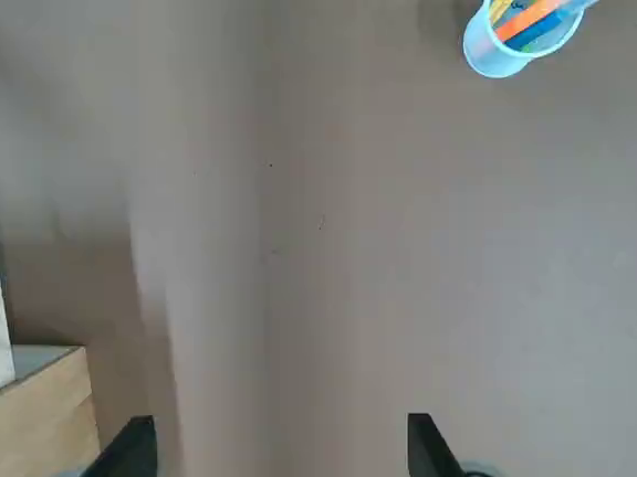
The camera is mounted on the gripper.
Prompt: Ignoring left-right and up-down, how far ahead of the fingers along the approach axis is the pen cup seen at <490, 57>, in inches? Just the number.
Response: 12.7

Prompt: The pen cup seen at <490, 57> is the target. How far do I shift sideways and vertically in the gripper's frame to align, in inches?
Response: 7.8 right and 9.4 up

